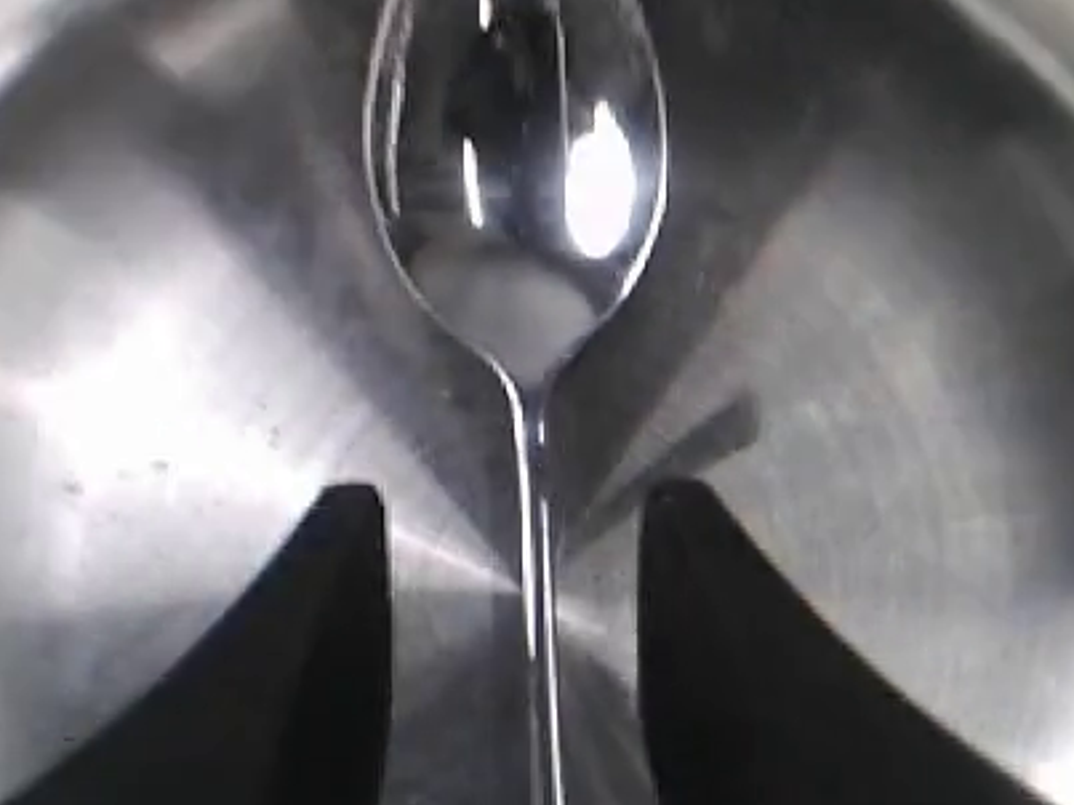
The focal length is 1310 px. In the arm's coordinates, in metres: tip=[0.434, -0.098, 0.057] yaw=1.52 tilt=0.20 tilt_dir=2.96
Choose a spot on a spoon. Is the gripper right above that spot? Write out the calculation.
Spoon: pixel (515, 185)
Spot straight below the gripper: (494, 382)
Error right in the picture ~ 0.003 m
Error up in the picture ~ 0.029 m
Picture right, in the arm's axes = (cos(yaw), sin(yaw)) = (cos(1.52), sin(1.52)) = (0.051, 0.999)
Picture up, in the arm's axes = (-sin(yaw), cos(yaw)) = (-0.999, 0.051)
Move = error right * picture right + error up * picture up = 0.003 * (0.051, 0.999) + 0.029 * (-0.999, 0.051) = (-0.029, 0.004) m
Target = tip + move = (0.434, -0.098) + (-0.029, 0.004) = (0.405, -0.094) m
Length of the move = sqrt((-0.029)**2 + 0.004**2) = 0.029 m
Lined up (within 0.02 m)? 0.029 >= 0.02, so no
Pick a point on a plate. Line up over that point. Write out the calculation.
Plate: pixel (926, 347)
Spot straight below the gripper: (494, 382)
Error right in the picture ~ 0.061 m
Error up in the picture ~ 0.005 m
Picture right, in the arm's axes = (cos(yaw), sin(yaw)) = (cos(1.52), sin(1.52)) = (0.051, 0.999)
Picture up, in the arm's axes = (-sin(yaw), cos(yaw)) = (-0.999, 0.051)
Move = error right * picture right + error up * picture up = 0.061 * (0.051, 0.999) + 0.005 * (-0.999, 0.051) = (-0.002, 0.061) m
Target = tip + move = (0.434, -0.098) + (-0.002, 0.061) = (0.432, -0.037) m
Length of the move = sqrt((-0.002)**2 + 0.061**2) = 0.061 m
Lined up before moving (within 0.02 m)? 0.061 >= 0.02, so no
